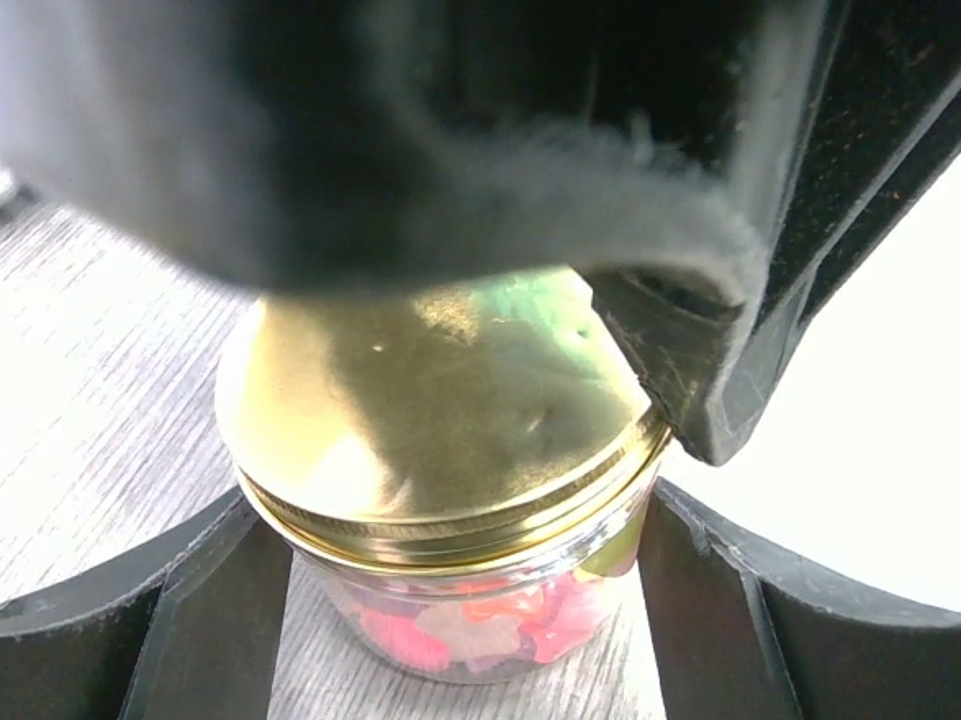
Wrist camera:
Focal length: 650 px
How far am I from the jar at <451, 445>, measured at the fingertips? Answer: 5.6 centimetres.
